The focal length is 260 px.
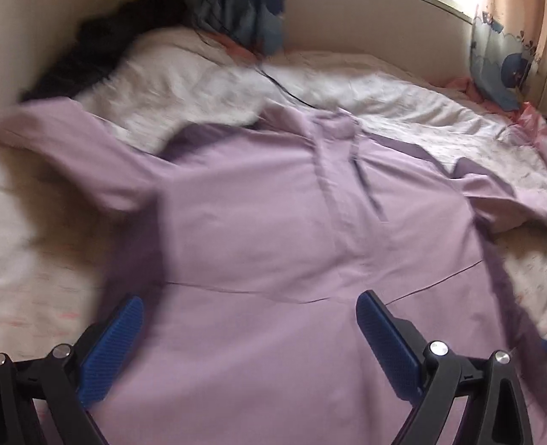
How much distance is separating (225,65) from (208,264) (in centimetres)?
67.0

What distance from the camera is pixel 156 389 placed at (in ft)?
0.52

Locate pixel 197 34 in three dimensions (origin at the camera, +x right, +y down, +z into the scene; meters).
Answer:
(-0.225, -0.599, 0.648)

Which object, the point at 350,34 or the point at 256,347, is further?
the point at 350,34

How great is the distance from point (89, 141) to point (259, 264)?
251mm

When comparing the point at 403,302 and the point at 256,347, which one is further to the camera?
the point at 403,302

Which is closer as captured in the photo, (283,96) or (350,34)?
(283,96)

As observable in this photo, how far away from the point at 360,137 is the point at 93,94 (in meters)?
0.63

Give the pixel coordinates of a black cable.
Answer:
(269, 78)

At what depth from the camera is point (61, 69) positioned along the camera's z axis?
0.39 metres

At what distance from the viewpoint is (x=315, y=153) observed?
1.341 feet

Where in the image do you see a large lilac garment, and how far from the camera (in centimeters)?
(261,226), 28.4 centimeters

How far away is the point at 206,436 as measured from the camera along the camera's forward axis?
139 mm

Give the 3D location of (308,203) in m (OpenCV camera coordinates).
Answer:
(0.043, -0.024, 0.323)

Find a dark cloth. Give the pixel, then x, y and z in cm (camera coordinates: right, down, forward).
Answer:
(108, 47), at (-41.8, -46.1, 46.6)

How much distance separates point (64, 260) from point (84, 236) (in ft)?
0.15

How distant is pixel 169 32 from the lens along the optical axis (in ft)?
1.94

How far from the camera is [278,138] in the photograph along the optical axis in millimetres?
416

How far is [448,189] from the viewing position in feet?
1.17

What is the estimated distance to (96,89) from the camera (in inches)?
19.19
